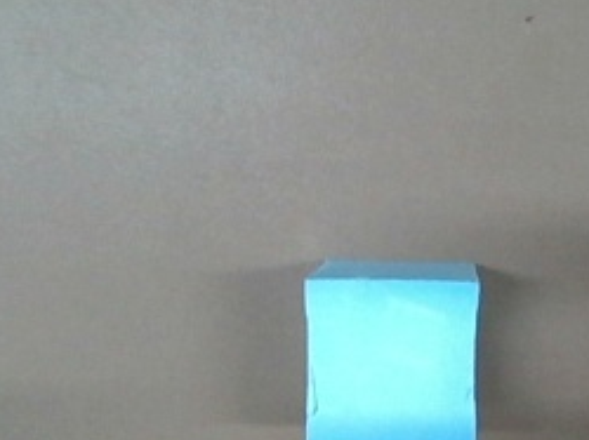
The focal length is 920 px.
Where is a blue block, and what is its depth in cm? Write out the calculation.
Pixel: (387, 323)
Edges: (309, 358), (474, 358)
Span in pixels = 474 - 309 = 165 px
Physical span ≈ 5.6 cm
Distance = focal length · physical span / span in pixels = 920 · 5.6 / 165 = 31.2 cm
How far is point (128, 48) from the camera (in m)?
0.355
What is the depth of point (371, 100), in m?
0.357
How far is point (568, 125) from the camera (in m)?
0.358
